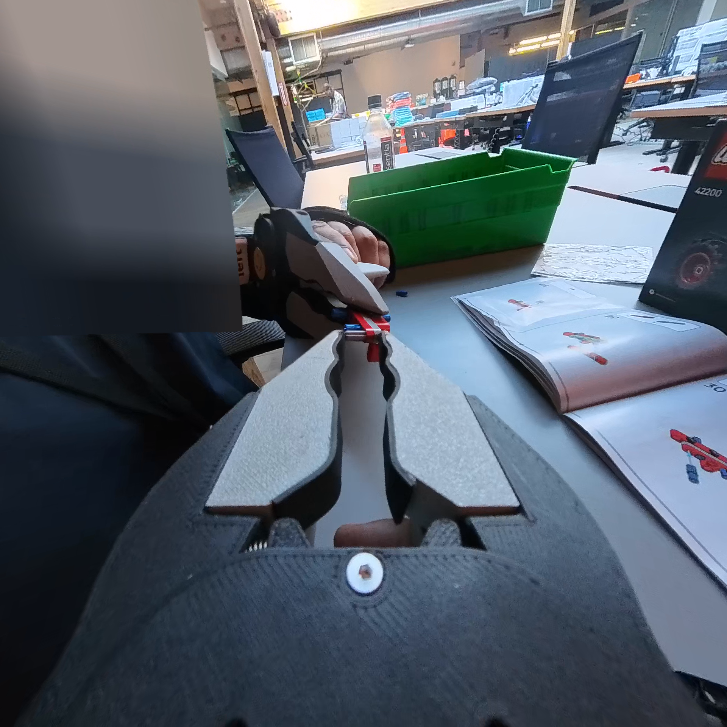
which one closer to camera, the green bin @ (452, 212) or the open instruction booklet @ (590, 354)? The open instruction booklet
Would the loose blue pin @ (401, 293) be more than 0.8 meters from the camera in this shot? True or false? False
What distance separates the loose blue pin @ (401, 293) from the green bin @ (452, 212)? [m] ~0.127 meters
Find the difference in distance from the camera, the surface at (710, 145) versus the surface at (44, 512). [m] ~0.063 meters
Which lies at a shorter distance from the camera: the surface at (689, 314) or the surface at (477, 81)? The surface at (689, 314)
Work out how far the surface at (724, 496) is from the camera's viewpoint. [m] ~0.156 meters
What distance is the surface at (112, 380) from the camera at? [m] ~0.216 meters
